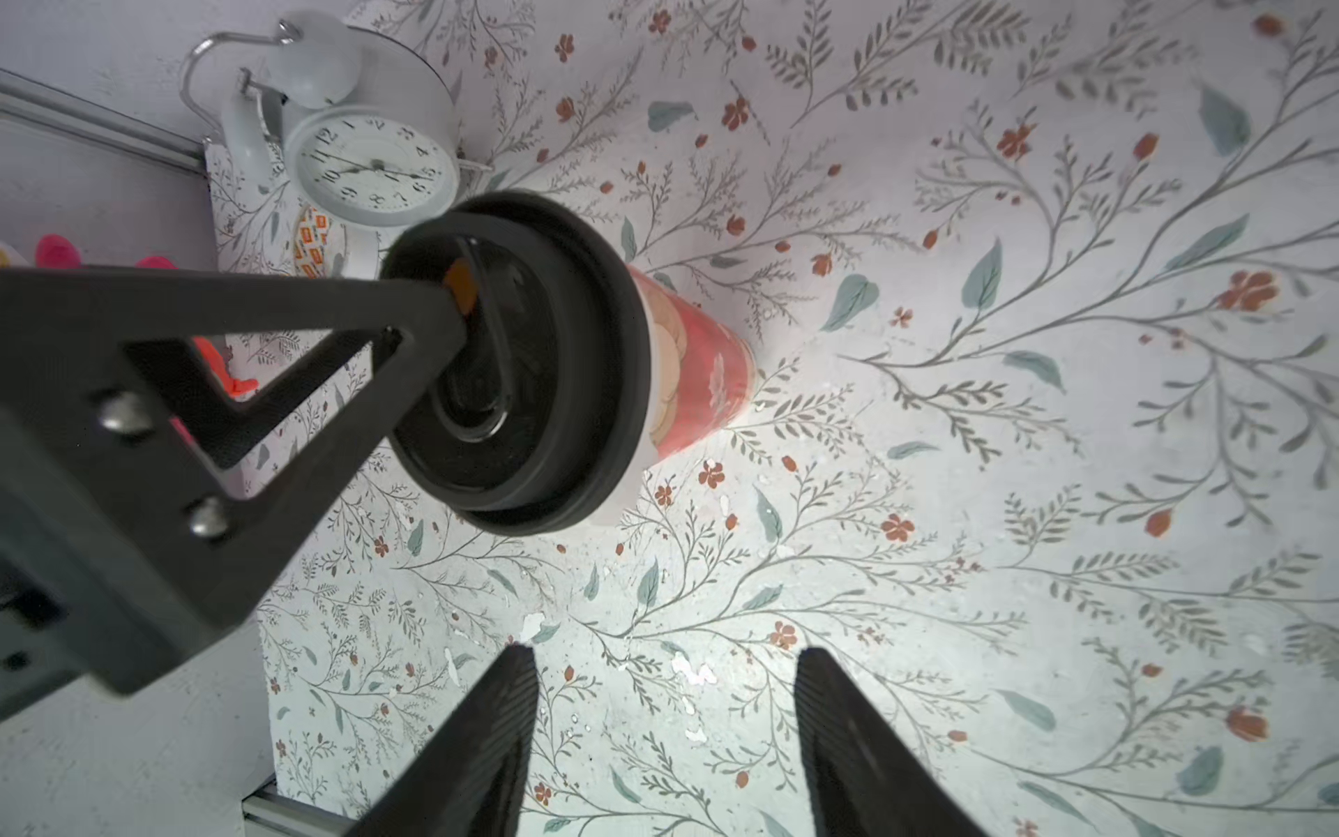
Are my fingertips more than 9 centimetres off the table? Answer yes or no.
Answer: yes
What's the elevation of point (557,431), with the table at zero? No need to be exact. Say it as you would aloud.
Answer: nineteen centimetres
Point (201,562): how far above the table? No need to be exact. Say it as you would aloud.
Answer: twenty-three centimetres
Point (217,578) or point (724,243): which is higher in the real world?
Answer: point (217,578)
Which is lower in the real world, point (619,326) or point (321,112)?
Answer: point (321,112)
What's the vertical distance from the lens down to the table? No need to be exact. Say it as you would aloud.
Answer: twenty-eight centimetres
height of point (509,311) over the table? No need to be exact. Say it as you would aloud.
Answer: nineteen centimetres
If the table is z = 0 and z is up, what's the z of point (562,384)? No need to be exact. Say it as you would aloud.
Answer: nineteen centimetres
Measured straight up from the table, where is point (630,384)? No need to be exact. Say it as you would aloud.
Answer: seventeen centimetres
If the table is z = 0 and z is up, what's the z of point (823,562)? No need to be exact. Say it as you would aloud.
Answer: zero centimetres
